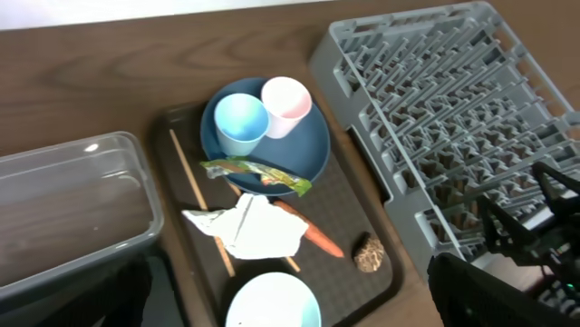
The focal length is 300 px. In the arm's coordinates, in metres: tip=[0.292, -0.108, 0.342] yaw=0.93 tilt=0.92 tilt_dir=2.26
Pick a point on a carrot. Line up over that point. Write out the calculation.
Carrot: at (314, 235)
Spot straight below the gripper: (215, 289)
Error right in the image ≈ 0.137 m
Error up in the image ≈ 0.076 m
Image right, in the arm's axes = (cos(yaw), sin(yaw)) = (cos(0.93), sin(0.93)) = (0.598, 0.802)
Image up, in the arm's axes = (-sin(yaw), cos(yaw)) = (-0.802, 0.598)
Move = error right × image right + error up × image up = 0.137 × (0.598, 0.802) + 0.076 × (-0.802, 0.598) = (0.021, 0.155) m
New position = tip + move = (0.292, -0.108) + (0.021, 0.155) = (0.313, 0.047) m
Distance to move = √(0.021² + 0.155²) = 0.156 m
Lined up to begin with (within 0.02 m)? 0.156 ≥ 0.02, so no
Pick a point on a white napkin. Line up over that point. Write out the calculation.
White napkin: at (260, 232)
Spot straight below the gripper: (215, 289)
Error right in the image ≈ 0.053 m
Error up in the image ≈ 0.077 m
Image right, in the arm's axes = (cos(yaw), sin(yaw)) = (cos(0.93), sin(0.93)) = (0.598, 0.802)
Image up, in the arm's axes = (-sin(yaw), cos(yaw)) = (-0.802, 0.598)
Move = error right × image right + error up × image up = 0.053 × (0.598, 0.802) + 0.077 × (-0.802, 0.598) = (-0.030, 0.089) m
New position = tip + move = (0.292, -0.108) + (-0.030, 0.089) = (0.262, -0.019) m
Distance to move = √((-0.030)² + 0.089²) = 0.094 m
Lined up to begin with (within 0.02 m)? 0.094 ≥ 0.02, so no
